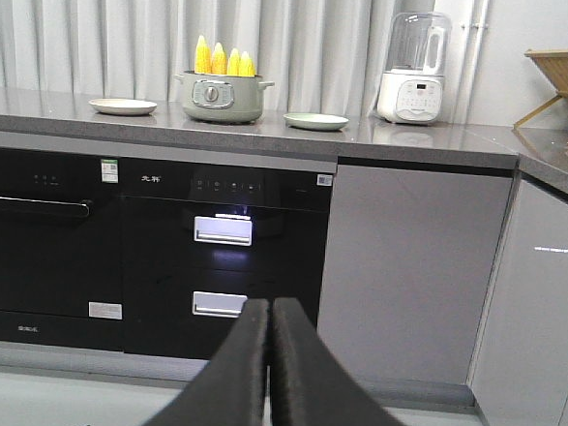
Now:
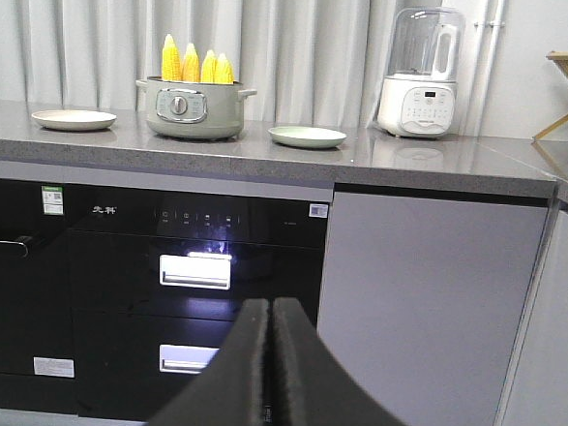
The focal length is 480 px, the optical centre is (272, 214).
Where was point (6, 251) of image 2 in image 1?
[71, 211]
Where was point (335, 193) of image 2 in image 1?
[338, 165]
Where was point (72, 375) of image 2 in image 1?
[120, 317]
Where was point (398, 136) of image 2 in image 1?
[394, 123]
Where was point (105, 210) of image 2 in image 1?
[152, 179]
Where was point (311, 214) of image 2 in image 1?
[318, 183]
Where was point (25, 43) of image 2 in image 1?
[73, 42]
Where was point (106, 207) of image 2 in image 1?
[152, 176]
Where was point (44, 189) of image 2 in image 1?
[102, 161]
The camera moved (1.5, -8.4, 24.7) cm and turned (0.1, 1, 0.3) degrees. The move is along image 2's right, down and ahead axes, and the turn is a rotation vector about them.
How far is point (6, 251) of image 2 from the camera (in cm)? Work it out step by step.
In image 1: (71, 211)
Lens distortion: small
Corrected for the turn = (71, 211) rotated by (-0.1, -1, -0.3) degrees = (61, 213)
Disparity in x = 61 - 6 = 55 px
Pixels from centre = 61 - 272 = -211 px
Depth = (focal length * move right - pixels from centre * move ahead) / disparity = (480 * 1.5 - (-211) * 24.7) / 55 = (720 - (-5211.7)) / 55 = 5931.7 / 55 = 107.8 cm
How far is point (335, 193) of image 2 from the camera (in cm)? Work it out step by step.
In image 1: (338, 165)
Lens distortion: small
Corrected for the turn = (338, 165) rotated by (-0.1, -1, -0.3) degrees = (329, 166)
Disparity in y = 166 - 193 = -27 px
Pixels from centre = 166 - 214 = -48 px
Depth = (focal length * move down - pixels from centre * move ahead) / disparity = (480 * (-8.4) - (-48) * 24.7) / (-27) = (-4032 - (-1185.6)) / (-27) = -2846.4 / (-27) = 105.4 cm
